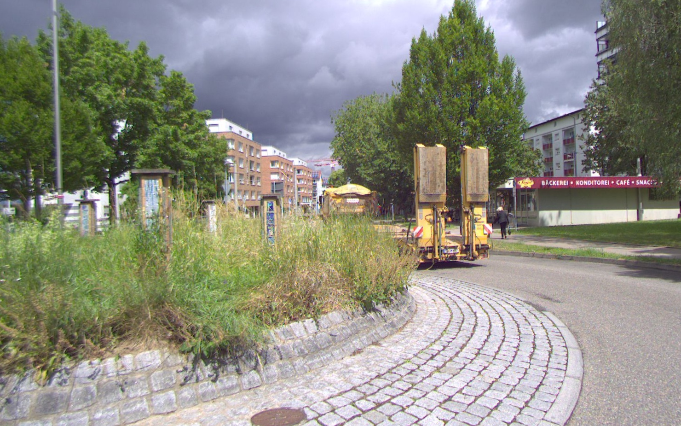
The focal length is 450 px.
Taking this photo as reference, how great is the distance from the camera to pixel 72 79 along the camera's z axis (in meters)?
28.9

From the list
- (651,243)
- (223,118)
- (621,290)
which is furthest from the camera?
(223,118)

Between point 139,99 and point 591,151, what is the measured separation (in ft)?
129

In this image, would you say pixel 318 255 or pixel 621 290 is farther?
pixel 621 290

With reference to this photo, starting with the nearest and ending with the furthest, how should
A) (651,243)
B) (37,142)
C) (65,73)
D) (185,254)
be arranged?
1. (185,254)
2. (651,243)
3. (37,142)
4. (65,73)

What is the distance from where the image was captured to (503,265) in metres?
12.3

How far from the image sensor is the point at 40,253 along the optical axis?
12.8ft

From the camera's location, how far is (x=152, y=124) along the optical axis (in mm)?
28933

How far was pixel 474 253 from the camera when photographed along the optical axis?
12672 mm

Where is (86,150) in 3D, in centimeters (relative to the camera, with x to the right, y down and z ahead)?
(-1177, -282, 2172)

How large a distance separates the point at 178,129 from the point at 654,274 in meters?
28.5

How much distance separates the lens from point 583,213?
31.6 m

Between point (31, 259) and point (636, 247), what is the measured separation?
52.5 feet

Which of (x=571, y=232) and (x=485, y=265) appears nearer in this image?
(x=485, y=265)

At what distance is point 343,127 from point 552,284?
6734 cm

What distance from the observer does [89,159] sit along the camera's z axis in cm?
2239

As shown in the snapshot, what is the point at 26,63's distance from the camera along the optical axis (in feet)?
64.9

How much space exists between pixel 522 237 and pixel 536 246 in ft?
12.9

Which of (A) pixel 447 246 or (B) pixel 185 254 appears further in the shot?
(A) pixel 447 246

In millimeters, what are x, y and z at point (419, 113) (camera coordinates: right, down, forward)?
(3319, -3992, 18668)

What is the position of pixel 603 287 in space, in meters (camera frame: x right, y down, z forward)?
(5.09, 1.38, 8.53)

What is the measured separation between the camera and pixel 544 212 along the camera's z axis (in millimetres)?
31383

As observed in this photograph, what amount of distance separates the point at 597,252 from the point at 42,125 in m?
21.5
